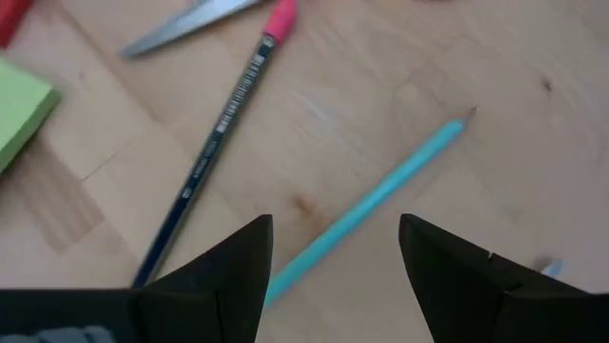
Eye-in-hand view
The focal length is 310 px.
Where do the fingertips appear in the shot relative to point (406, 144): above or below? In the shot, the fingertips are below point (406, 144).
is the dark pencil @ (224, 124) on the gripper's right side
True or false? false
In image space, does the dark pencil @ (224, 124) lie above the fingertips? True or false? True.
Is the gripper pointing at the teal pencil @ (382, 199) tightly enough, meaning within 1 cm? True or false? false
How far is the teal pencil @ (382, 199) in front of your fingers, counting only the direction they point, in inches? Looks like 1.3 in.
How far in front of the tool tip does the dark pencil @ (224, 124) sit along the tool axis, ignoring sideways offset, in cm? About 4.8 cm, forward only.
